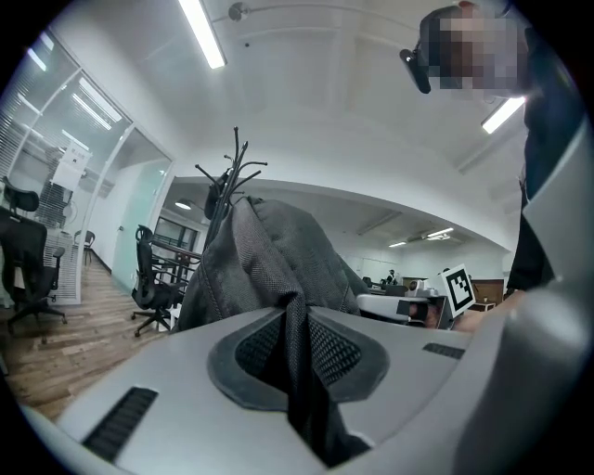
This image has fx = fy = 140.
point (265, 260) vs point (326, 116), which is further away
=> point (326, 116)
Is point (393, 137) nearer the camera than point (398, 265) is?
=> yep
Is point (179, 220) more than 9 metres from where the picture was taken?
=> nope
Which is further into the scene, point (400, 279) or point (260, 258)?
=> point (400, 279)
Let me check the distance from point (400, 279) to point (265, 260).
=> about 6.83 metres
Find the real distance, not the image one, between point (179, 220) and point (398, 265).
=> about 9.25 metres
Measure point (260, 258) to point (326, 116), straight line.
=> about 2.85 metres
